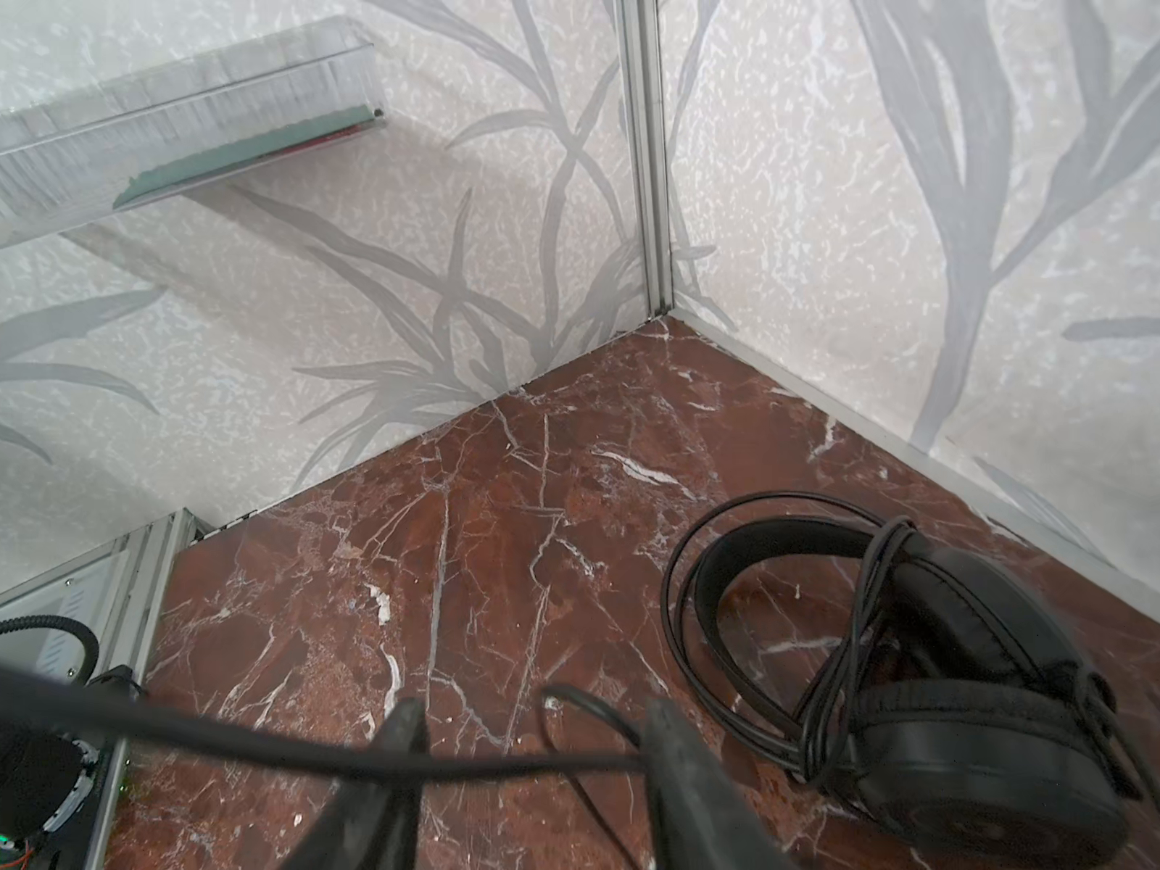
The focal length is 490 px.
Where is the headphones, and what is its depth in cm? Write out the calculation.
Position in the image: (950, 723)
Endpoints: (874, 822), (1009, 572)
Size in pixels = sqrt((1009 - 874)^2 + (822 - 572)^2) = 284 px
Real size: about 13.8 cm
Distance from the camera = focal length * real size / size in pixels = 490 * 13.8 / 284 = 23.8 cm
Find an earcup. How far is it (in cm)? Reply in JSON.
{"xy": [979, 771], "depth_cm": 20.6}
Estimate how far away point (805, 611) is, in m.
0.364
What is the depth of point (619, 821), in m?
0.303
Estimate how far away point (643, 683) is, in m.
0.357
